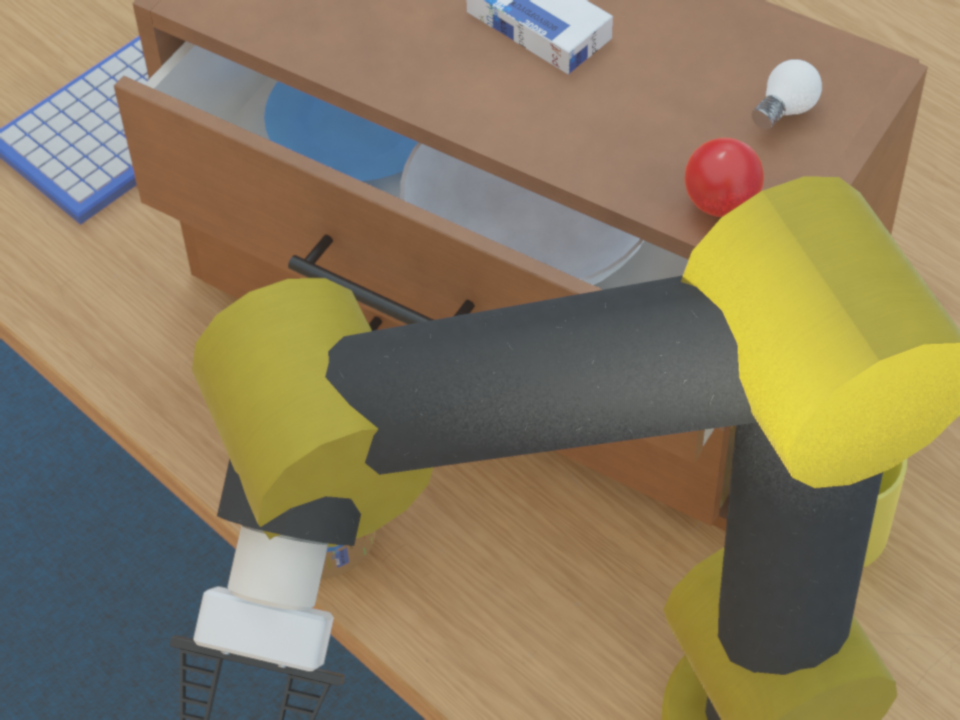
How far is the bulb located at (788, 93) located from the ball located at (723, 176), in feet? ~0.3 feet.
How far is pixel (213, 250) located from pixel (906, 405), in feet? ~2.4 feet.
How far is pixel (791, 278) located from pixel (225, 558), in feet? ~4.6 feet.
